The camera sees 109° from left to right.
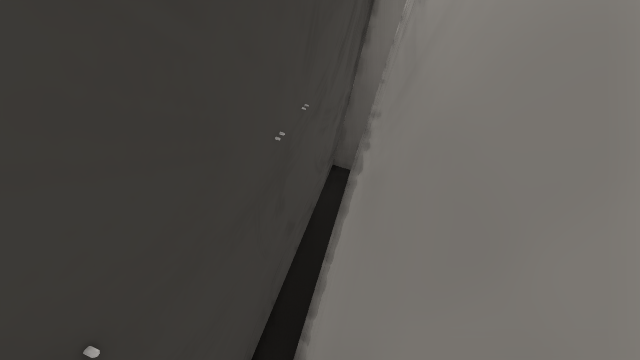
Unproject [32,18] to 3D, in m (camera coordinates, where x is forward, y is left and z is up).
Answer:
(0.092, 0.114, 0.064)

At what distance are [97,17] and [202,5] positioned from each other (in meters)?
0.078

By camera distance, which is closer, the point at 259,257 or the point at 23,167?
the point at 23,167

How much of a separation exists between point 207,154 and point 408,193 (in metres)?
0.209

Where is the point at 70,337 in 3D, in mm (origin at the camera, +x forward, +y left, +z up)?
(149, 161, -102)

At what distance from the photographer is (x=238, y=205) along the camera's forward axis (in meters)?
0.340

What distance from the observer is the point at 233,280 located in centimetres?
42.1

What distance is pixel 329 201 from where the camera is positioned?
5.357ft

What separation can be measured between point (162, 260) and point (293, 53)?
0.330m

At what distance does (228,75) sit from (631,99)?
252 mm

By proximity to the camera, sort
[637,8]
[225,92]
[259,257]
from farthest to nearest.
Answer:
[259,257] > [225,92] > [637,8]

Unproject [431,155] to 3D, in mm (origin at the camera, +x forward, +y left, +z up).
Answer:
(69, -33, 7)

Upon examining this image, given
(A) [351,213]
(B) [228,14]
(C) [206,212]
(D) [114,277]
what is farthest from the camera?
(A) [351,213]

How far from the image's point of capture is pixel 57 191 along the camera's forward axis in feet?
0.386

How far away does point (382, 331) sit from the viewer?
0.207ft

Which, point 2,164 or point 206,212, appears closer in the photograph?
point 2,164

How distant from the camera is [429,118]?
0.083m

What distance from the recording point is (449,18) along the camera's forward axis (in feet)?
0.335

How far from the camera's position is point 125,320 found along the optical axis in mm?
191

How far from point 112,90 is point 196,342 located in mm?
372

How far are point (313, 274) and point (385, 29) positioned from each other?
140.3 cm

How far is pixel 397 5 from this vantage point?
1213 millimetres
